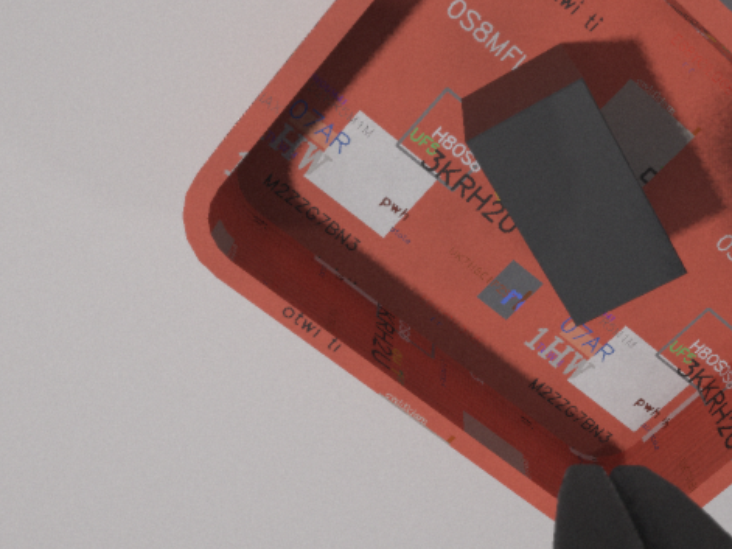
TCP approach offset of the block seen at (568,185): 9 cm
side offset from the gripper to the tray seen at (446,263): left 2 cm
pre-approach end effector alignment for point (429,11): left 2 cm, then up 4 cm
